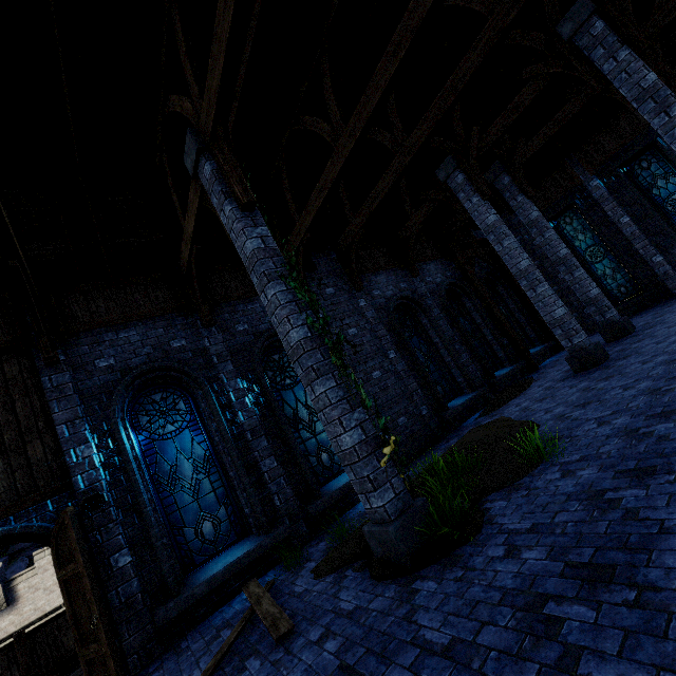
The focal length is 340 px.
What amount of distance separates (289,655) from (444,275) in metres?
13.1

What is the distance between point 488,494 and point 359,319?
6.77 metres

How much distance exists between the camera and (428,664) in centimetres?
248

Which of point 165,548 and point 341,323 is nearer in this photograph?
point 165,548

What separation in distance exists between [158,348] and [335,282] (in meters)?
5.59

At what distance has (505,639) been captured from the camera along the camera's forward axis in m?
2.35

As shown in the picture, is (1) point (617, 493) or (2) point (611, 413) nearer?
(1) point (617, 493)

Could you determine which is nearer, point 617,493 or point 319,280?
point 617,493

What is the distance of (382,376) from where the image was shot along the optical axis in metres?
10.1

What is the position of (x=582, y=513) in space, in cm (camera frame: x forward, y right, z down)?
(324, 234, 168)

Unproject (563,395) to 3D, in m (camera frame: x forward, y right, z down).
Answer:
(7.72, 5.15, 1.32)

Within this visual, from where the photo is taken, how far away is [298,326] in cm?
478

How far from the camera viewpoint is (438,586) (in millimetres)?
3314

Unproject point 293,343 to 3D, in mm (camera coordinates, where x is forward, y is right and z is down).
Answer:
(4781, -635, 82)

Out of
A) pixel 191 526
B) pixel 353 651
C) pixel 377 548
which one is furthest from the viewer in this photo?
pixel 191 526

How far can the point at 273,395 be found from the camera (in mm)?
7941

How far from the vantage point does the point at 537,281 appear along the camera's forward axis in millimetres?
9383

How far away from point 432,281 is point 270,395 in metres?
8.54

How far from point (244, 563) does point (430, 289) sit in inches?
419

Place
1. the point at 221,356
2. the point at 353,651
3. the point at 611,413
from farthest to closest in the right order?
the point at 221,356 → the point at 611,413 → the point at 353,651

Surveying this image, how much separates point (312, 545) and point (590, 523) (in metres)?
5.25

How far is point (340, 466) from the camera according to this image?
8.65 metres

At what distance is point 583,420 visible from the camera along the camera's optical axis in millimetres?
5555
